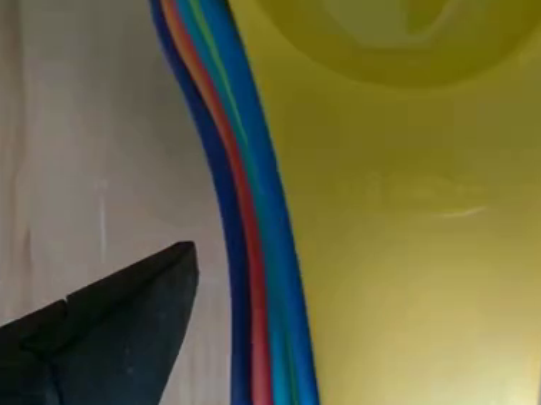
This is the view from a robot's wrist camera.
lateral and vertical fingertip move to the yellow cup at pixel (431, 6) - Right by 1 cm, up by 6 cm.
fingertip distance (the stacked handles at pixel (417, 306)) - 4 cm.
